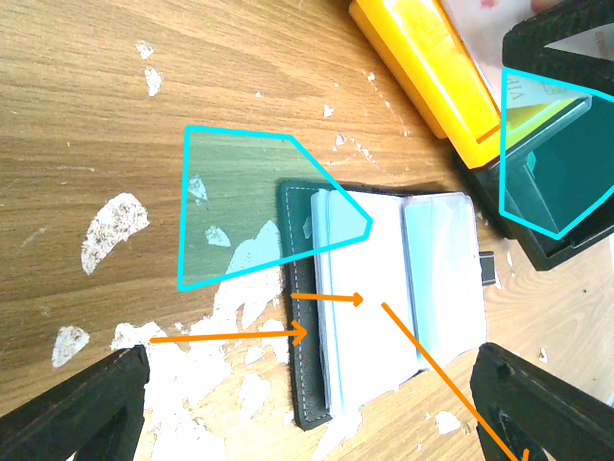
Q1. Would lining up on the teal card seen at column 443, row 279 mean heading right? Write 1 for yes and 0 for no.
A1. 1

